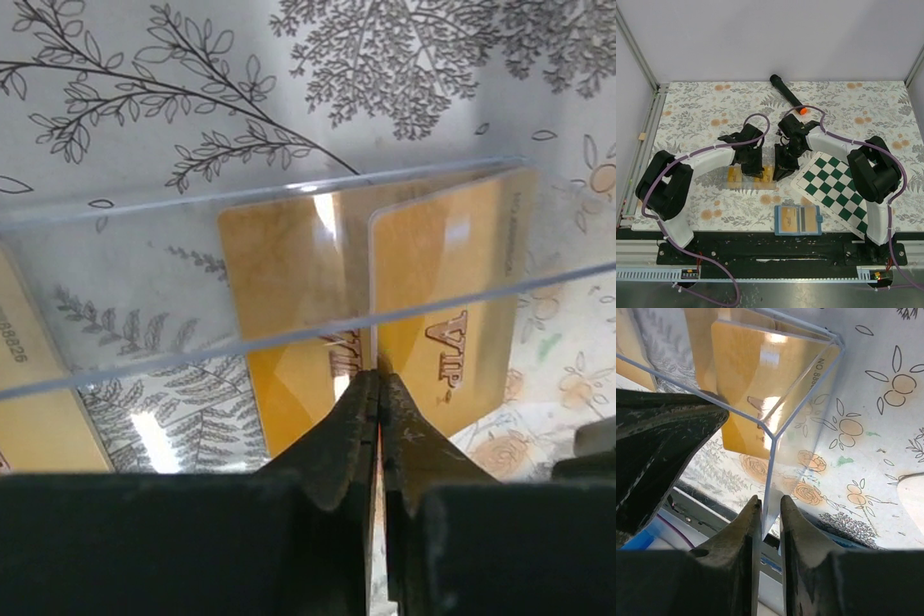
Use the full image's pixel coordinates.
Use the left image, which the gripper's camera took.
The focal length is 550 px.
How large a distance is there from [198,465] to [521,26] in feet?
0.51

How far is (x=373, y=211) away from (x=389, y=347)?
3.6 centimetres

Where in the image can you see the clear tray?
(160, 314)

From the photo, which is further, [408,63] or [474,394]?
[474,394]

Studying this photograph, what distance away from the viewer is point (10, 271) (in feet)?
0.45

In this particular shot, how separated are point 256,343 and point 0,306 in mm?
60

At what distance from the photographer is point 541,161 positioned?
14.8 centimetres

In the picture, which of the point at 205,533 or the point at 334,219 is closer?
the point at 205,533

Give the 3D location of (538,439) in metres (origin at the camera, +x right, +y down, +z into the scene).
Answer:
(0.094, 0.054, 0.214)

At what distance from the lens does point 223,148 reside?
0.13m

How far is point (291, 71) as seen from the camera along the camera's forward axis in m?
0.12

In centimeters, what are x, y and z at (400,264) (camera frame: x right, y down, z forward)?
(2.5, -1.2, 14.3)

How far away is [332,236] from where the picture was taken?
0.14 metres

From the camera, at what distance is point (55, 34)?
0.11 metres

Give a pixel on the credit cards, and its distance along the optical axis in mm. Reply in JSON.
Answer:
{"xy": [451, 257], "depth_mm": 145}

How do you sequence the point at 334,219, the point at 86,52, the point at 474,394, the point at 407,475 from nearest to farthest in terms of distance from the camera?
1. the point at 407,475
2. the point at 86,52
3. the point at 334,219
4. the point at 474,394

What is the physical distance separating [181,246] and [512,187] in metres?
0.09

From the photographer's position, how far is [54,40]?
115mm

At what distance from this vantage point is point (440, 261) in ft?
0.47
